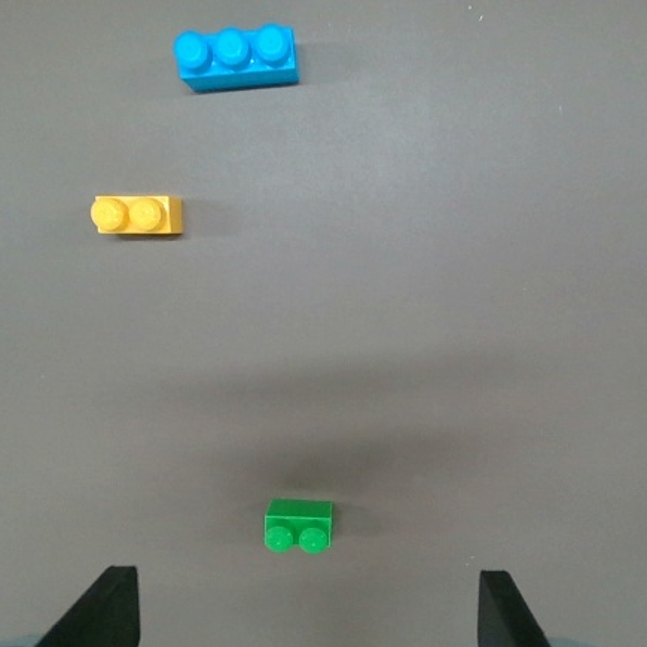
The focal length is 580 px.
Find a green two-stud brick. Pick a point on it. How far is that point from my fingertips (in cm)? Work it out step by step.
Where the fingertips would meet: at (312, 581), depth: about 16.4 cm
Green two-stud brick: at (299, 525), depth: about 53.9 cm
Forward = object depth - fingertip depth = 53.9 - 16.4 = 37.5 cm
Right of the fingertips: about -3.5 cm
Down from the fingertips: about 9.0 cm
Distance = sqrt(forward^2 + right^2 + down^2) = sqrt(37.5^2 + (-3.5)^2 + 9.0^2) = 38.7 cm
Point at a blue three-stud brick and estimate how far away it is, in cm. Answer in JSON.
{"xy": [237, 57], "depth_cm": 44.2}
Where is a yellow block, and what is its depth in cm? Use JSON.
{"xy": [139, 217], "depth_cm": 47.4}
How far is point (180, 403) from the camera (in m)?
0.556
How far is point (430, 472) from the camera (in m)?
0.571
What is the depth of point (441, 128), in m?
0.504
